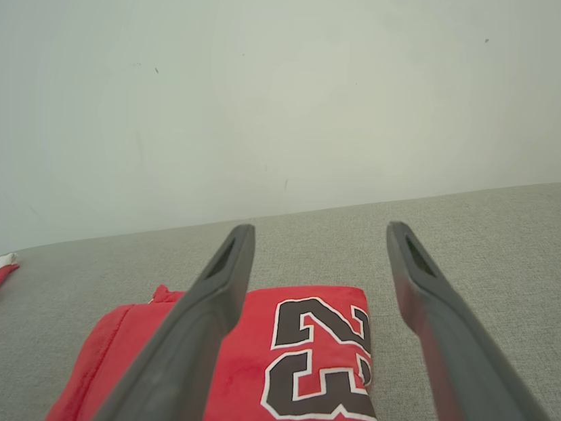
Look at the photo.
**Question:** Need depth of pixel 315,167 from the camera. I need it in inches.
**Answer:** 25.5 in.

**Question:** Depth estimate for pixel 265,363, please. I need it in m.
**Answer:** 0.212 m.

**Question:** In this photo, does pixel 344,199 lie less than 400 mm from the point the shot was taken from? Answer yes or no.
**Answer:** No.

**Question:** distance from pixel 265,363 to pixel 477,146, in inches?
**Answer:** 21.8 in.

